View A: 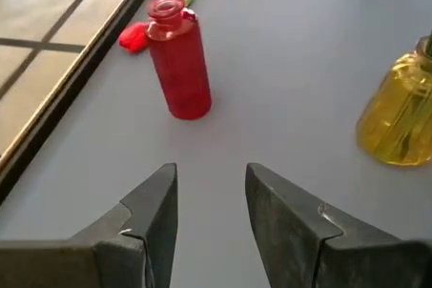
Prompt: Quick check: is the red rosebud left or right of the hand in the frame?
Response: left

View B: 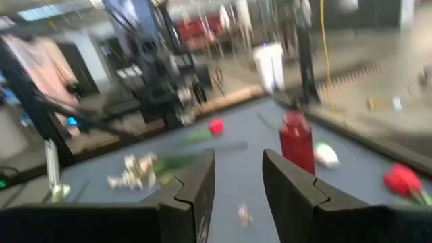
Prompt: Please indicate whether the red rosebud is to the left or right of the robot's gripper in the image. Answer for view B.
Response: right

